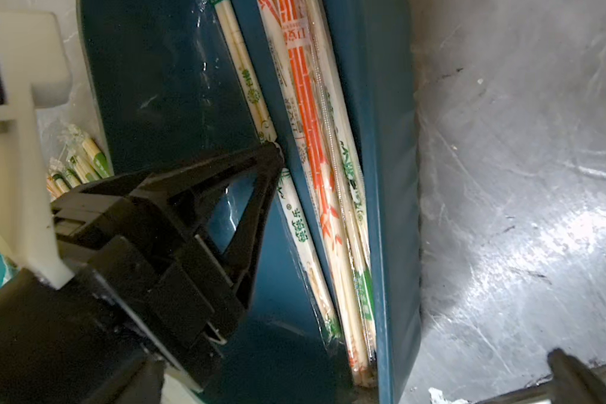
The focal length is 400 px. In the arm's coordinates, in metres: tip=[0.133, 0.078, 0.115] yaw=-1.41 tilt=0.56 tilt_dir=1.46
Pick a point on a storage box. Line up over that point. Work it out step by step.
Storage box: at (144, 46)
Going straight down, the gripper lands at: (469, 192)
Gap right in the image ≈ -0.162 m
Gap up in the image ≈ 0.058 m
Image right, in the arm's axes = (cos(yaw), sin(yaw)) = (cos(-1.41), sin(-1.41)) = (0.160, -0.987)
Image up, in the arm's axes = (-sin(yaw), cos(yaw)) = (0.987, 0.160)
Move = gap right · image right + gap up · image up = -0.162 · (0.160, -0.987) + 0.058 · (0.987, 0.160) = (0.031, 0.169) m
Goal = tip + move = (0.133, 0.078) + (0.031, 0.169) = (0.164, 0.247) m
Length of the move = √(0.031² + 0.169²) = 0.172 m
Already lined up (within 0.02 m)? 0.172 ≥ 0.02, so no
